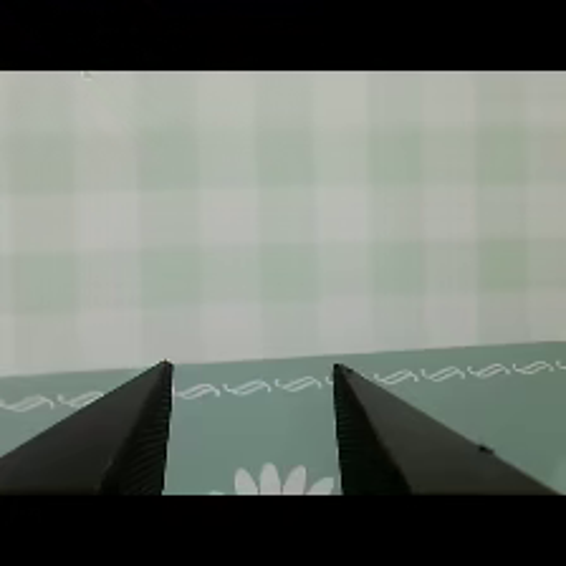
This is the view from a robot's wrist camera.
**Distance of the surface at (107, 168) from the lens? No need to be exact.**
Estimated at 39 centimetres.

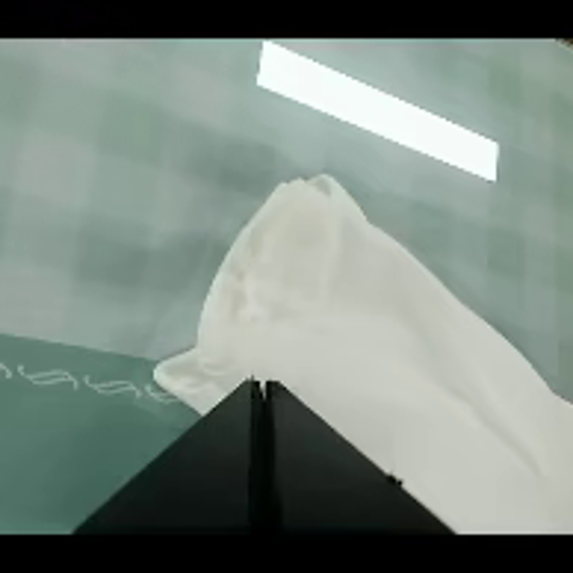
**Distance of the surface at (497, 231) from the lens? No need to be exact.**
Estimated at 57 centimetres.

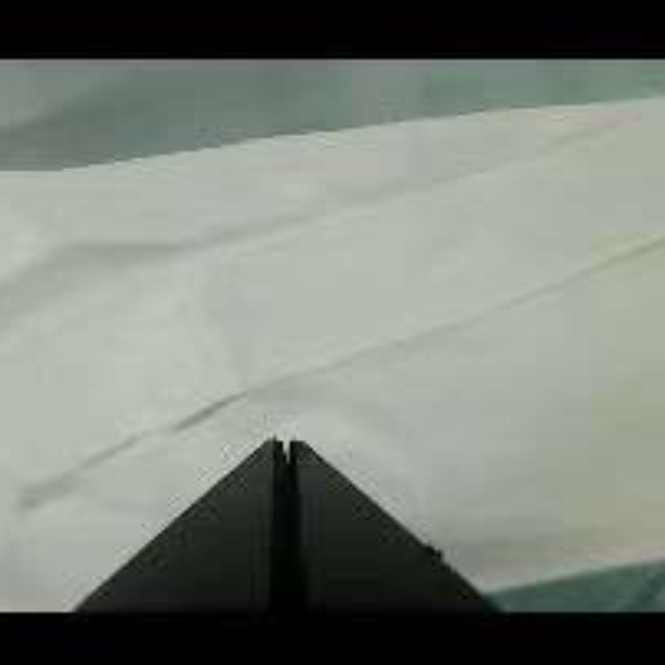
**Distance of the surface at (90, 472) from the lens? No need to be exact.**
Estimated at 26 centimetres.

